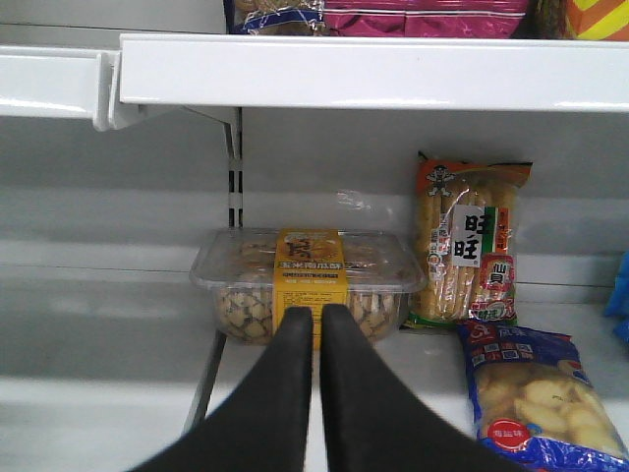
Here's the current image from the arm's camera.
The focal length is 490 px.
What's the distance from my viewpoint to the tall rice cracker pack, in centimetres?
55.4
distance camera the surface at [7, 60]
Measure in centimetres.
22.7
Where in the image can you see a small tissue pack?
not in view
